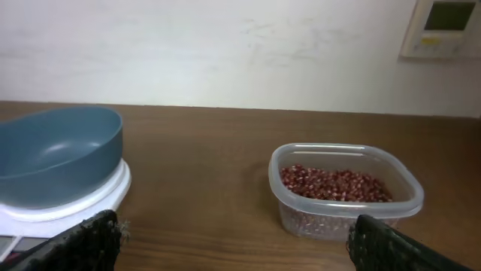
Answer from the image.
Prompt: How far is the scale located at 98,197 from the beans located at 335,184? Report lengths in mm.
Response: 297

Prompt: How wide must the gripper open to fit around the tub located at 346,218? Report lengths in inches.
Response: 6.2

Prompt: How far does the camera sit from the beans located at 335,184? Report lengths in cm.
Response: 31.1

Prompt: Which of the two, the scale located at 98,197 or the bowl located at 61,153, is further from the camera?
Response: bowl

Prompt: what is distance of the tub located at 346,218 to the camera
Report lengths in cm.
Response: 24.4

